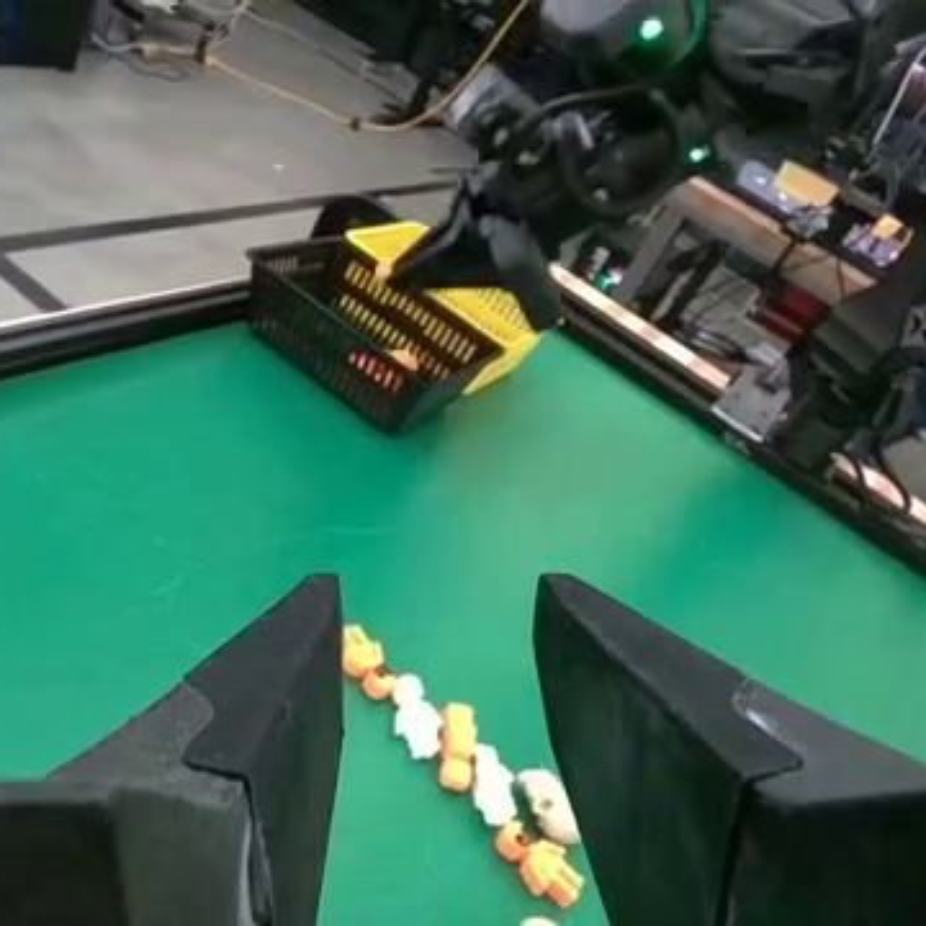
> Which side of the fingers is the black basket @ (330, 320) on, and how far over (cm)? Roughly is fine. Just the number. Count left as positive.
3
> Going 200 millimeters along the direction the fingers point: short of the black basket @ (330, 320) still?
Yes
